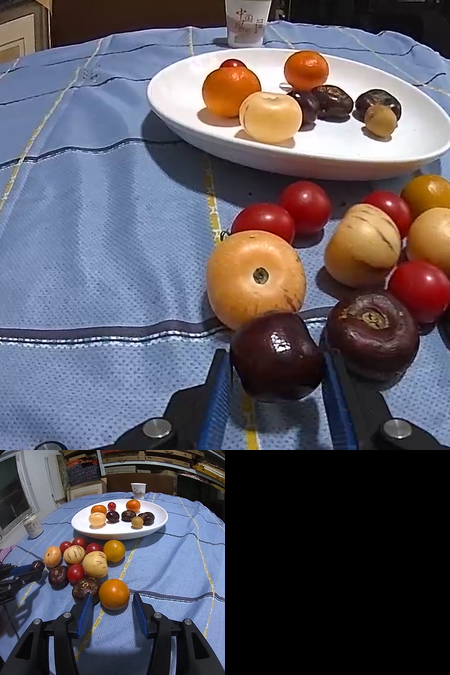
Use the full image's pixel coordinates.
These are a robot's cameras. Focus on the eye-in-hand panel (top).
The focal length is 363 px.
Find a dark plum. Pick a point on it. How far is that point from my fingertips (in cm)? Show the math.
Where the fingertips would meet: pixel (274, 366), depth: about 13.1 cm
Dark plum: pixel (275, 354), depth: about 11.2 cm
Forward = object depth - fingertip depth = 11.2 - 13.1 = -1.9 cm
Right of the fingertips: about 0.0 cm
Down from the fingertips: about -0.9 cm
Straight-line distance = sqrt(forward^2 + right^2 + down^2) = sqrt((-1.9)^2 + 0.0^2 + (-0.9)^2) = 2.1 cm
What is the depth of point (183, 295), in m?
0.168
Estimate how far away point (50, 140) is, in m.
0.253
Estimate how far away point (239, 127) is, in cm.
26.6
